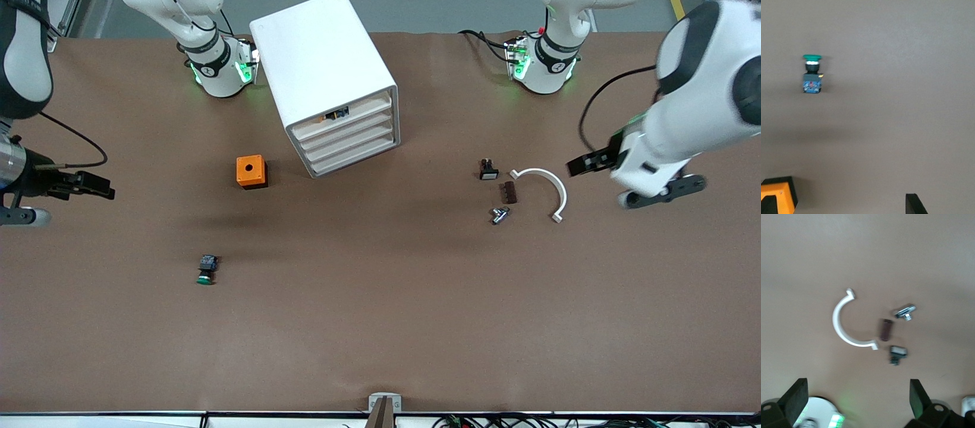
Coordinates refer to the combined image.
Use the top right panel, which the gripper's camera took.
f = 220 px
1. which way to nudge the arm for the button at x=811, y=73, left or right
left
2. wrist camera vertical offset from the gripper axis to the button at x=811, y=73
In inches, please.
up 4.7 inches
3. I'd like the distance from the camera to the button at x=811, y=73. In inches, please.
approximately 17.8 inches
